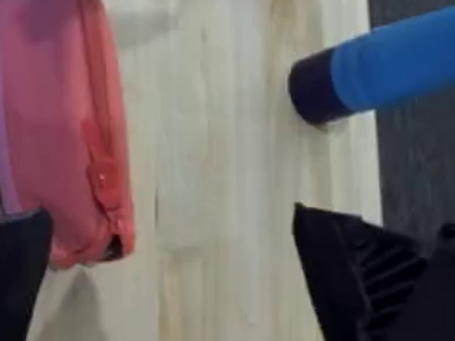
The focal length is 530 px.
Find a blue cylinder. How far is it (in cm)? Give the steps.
Pixel: (409, 56)
Edge pixels: (391, 23), (415, 95)
Span in pixels = sqrt((415 - 391)**2 + (95 - 23)**2) = 76 px
True span ~ 6.9 cm
Distance from the camera = focal length * true span / span in pixels = 530 * 6.9 / 76 = 48.1 cm
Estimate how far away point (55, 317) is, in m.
0.39
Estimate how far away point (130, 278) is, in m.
0.43
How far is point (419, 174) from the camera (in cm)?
224.1
